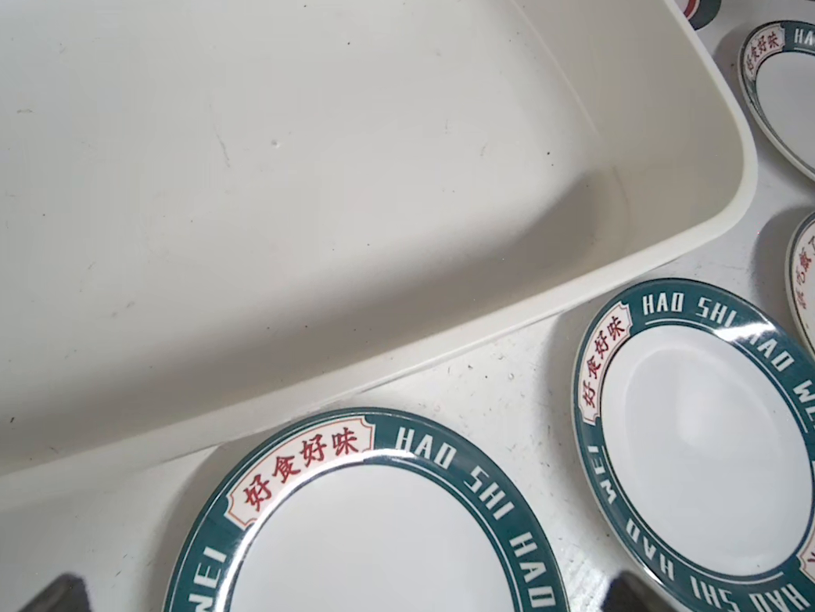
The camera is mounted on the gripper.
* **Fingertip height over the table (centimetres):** 16.3
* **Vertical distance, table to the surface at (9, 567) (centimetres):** 0.0
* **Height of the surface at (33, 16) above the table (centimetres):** 2.2
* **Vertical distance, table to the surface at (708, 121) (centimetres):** 8.2
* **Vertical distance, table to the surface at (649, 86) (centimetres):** 6.5
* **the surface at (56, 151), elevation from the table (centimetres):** 1.6
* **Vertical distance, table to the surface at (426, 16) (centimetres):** 1.7
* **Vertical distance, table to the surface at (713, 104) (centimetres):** 8.8
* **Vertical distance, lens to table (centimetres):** 26.9
